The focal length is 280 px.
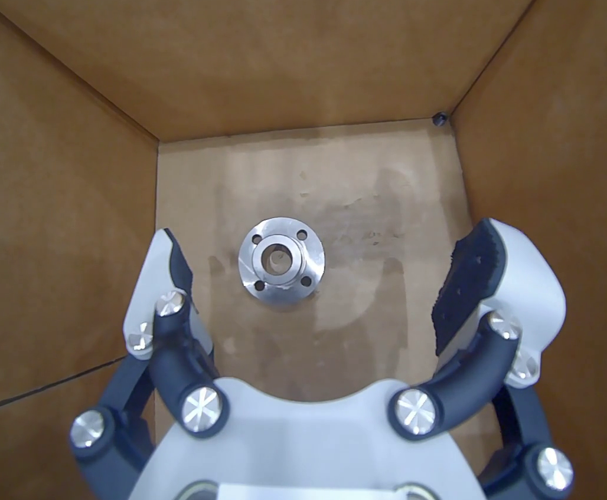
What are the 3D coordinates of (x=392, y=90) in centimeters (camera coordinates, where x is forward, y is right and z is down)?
(15.7, 5.1, -9.5)

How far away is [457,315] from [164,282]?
3.61 inches

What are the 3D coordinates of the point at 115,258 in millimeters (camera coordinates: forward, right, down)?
(164, -108, 5)

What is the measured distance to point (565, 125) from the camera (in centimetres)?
9.8

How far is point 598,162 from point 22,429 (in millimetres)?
235

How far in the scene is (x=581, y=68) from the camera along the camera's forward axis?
0.279 feet

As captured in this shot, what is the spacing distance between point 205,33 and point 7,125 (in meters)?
0.09

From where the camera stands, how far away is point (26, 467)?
0.356 feet

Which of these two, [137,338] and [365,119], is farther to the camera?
[365,119]

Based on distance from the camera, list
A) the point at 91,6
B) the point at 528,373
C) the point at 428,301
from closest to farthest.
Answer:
the point at 528,373 < the point at 91,6 < the point at 428,301

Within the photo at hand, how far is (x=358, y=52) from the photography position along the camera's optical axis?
127mm

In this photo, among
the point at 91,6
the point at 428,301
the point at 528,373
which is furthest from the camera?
the point at 428,301

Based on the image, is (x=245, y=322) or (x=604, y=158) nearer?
(x=604, y=158)

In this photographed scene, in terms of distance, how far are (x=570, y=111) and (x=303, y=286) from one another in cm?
15.7

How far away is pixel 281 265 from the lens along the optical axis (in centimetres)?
19.0

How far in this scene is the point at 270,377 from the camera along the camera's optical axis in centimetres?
18.6

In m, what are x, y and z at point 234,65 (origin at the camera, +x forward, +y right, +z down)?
(0.133, -0.037, -0.092)

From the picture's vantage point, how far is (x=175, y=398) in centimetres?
6.8

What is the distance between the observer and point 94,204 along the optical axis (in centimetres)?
14.8

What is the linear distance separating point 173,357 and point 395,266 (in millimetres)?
143

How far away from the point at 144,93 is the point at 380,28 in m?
0.13

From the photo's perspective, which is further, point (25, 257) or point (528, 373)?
point (25, 257)

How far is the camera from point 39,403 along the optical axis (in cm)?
11.7
